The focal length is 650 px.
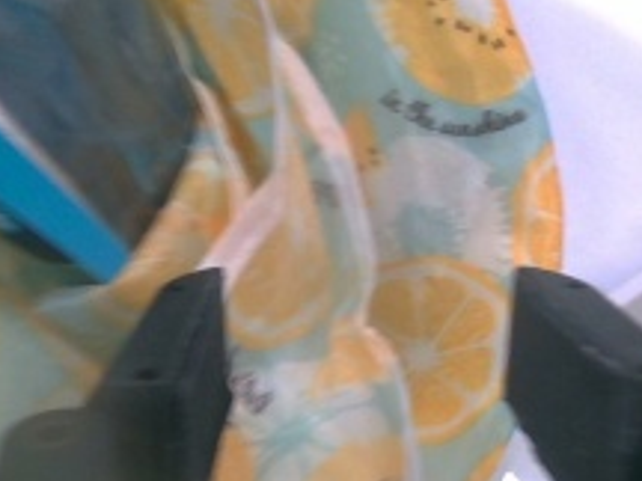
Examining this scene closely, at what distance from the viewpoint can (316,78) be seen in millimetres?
155

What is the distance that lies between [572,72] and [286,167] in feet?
0.52

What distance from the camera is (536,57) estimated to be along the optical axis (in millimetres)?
254

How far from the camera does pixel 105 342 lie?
0.12 meters

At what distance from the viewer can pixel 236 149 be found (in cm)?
14.8

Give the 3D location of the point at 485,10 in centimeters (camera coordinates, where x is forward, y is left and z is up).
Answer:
(15.0, -3.7, 5.2)

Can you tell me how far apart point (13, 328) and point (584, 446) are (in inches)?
3.96

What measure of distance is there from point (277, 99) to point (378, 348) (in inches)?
2.36

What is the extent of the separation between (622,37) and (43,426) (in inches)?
10.02

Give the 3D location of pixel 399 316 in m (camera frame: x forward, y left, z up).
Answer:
(0.154, -0.019, -0.018)

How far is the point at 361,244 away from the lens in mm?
138

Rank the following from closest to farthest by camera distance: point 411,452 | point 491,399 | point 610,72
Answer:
point 411,452
point 491,399
point 610,72

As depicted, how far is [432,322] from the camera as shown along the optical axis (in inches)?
6.01

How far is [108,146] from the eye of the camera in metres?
0.13

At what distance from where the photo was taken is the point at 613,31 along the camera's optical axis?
254mm

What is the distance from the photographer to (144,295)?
0.13 metres

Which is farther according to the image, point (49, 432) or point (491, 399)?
point (491, 399)

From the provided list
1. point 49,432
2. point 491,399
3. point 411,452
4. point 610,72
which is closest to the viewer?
point 49,432

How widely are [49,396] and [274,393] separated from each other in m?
0.04

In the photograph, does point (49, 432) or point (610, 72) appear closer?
point (49, 432)

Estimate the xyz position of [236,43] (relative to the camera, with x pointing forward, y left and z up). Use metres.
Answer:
(0.147, 0.019, 0.044)

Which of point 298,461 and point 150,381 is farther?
point 298,461
